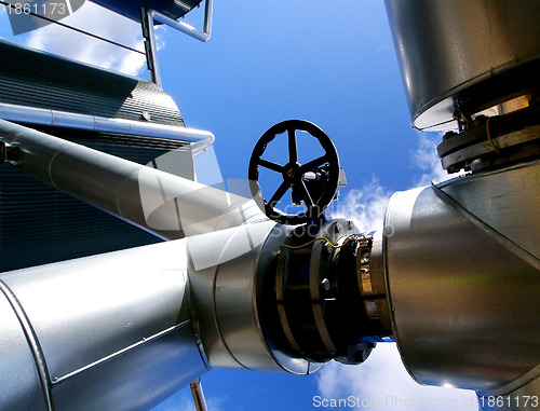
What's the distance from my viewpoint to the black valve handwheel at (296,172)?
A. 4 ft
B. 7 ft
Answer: B. 7 ft
